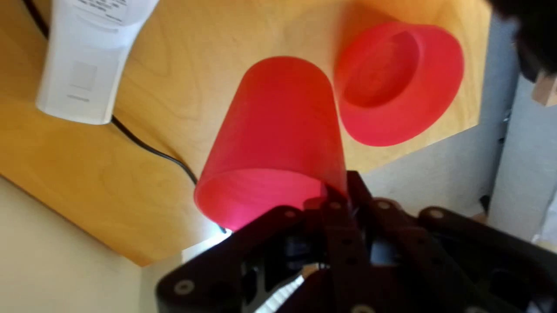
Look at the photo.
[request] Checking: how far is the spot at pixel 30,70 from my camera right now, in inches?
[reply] 9.6 in
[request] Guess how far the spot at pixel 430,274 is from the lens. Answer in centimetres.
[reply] 8.3 cm
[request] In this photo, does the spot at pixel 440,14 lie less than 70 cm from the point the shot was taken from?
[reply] Yes
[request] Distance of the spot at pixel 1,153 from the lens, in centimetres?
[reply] 28.1 cm
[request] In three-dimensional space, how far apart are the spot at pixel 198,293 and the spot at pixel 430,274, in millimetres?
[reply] 60 mm
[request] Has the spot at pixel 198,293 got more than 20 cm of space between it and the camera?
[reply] No
